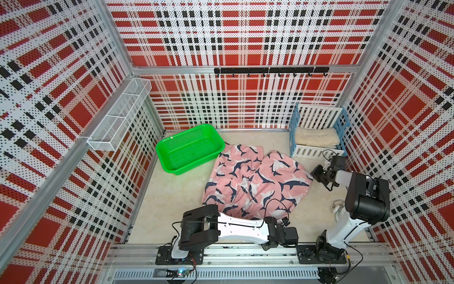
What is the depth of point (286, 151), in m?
1.114
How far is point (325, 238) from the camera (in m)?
0.659
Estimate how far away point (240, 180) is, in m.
0.979
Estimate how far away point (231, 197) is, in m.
0.908
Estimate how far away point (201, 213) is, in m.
0.470
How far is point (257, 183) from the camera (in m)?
0.967
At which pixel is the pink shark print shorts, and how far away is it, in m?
(241, 180), 0.967 m
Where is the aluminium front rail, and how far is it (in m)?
(215, 255), 0.759 m
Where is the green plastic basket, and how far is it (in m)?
(182, 152), 1.110 m
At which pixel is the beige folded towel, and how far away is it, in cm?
(304, 136), 114.2 cm
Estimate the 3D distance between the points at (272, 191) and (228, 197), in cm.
23.8
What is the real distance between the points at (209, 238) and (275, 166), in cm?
68.3
